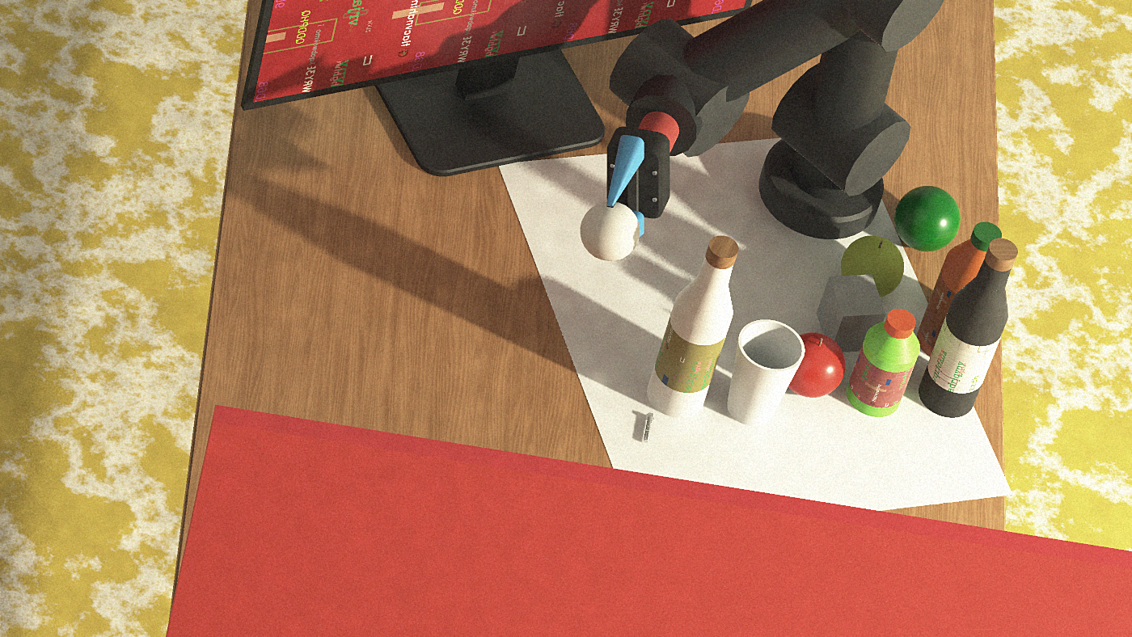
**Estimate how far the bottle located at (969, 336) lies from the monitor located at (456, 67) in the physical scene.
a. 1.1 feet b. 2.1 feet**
b

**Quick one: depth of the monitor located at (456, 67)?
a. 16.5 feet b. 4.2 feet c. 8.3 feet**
a

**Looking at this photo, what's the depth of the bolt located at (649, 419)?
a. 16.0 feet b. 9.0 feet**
a

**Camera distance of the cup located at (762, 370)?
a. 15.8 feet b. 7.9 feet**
a

